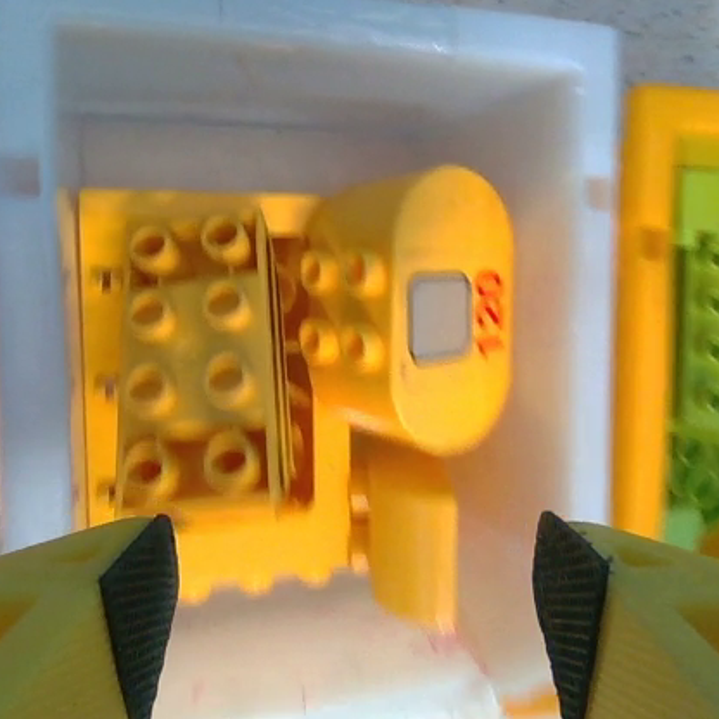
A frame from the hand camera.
To be in line with the white container located at (133, 78), the fingertips should slide 5 cm left.
To be level with the white container located at (133, 78), the gripper must still advance 8 cm.
In the eye-in-hand camera, the up/down gap between the gripper's aim and the white container located at (133, 78) is 5 cm up.
